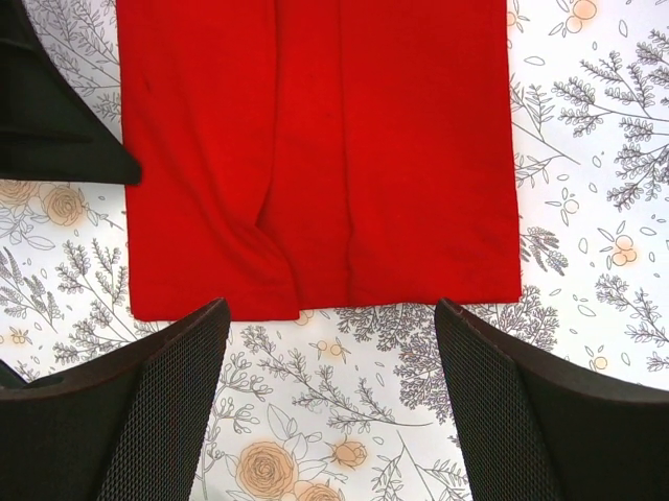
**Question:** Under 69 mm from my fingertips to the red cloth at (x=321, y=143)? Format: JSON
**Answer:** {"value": false}

